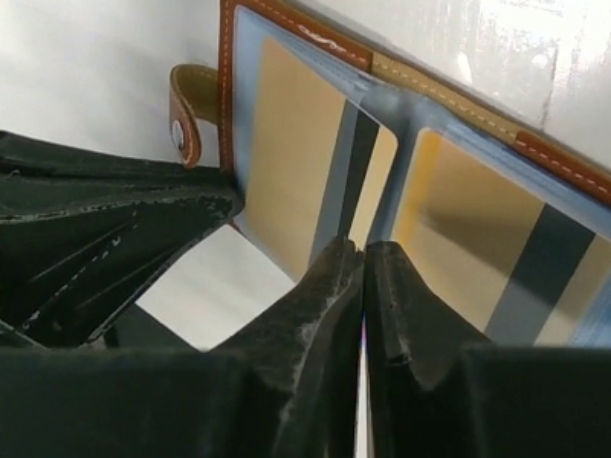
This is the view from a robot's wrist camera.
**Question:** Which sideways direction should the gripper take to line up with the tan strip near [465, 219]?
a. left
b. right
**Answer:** b

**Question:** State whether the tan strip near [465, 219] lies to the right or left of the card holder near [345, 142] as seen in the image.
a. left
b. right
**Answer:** b

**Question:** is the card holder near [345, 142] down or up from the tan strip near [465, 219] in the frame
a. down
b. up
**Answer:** b

